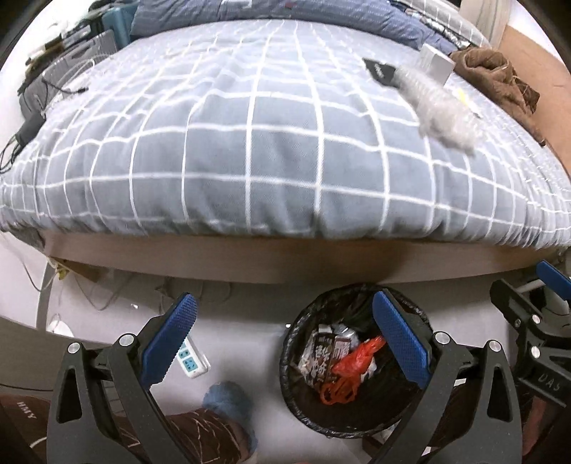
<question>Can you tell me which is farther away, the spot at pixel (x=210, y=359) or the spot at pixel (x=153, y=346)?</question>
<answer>Looks like the spot at pixel (x=210, y=359).</answer>
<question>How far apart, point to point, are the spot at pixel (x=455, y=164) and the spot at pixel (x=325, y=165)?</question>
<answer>Around 124 millimetres, point to point.</answer>
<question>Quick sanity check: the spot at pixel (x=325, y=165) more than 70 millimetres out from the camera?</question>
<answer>Yes.</answer>
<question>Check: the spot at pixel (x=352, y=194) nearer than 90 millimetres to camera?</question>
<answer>No.</answer>
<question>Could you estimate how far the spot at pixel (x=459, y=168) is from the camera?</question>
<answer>It's roughly 140 millimetres from the lens.</answer>
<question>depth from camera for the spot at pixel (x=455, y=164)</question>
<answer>I'd say 141 millimetres.</answer>
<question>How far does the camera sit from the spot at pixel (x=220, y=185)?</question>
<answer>Roughly 141 millimetres from the viewpoint.</answer>
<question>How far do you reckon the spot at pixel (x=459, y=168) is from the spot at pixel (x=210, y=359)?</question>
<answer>About 632 millimetres apart.</answer>
